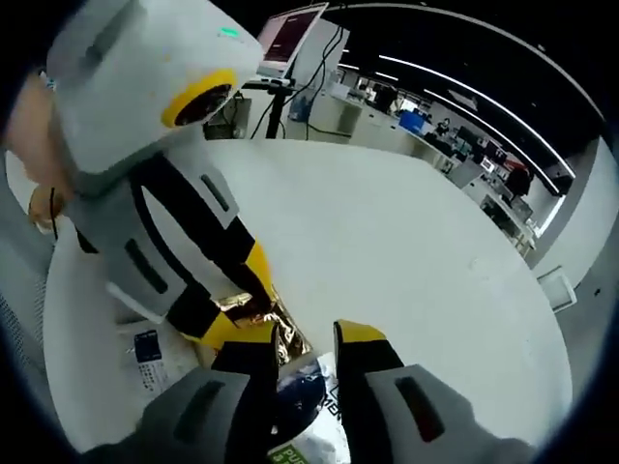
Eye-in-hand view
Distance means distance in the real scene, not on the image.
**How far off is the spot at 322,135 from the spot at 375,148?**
113 centimetres.

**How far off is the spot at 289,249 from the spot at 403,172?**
48 centimetres.

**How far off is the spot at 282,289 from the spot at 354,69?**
597 centimetres.

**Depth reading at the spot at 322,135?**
312 centimetres.

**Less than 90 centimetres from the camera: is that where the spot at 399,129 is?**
No.

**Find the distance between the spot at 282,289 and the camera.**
17 centimetres.

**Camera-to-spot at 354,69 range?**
402 centimetres.

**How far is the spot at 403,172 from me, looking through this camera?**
53 centimetres.

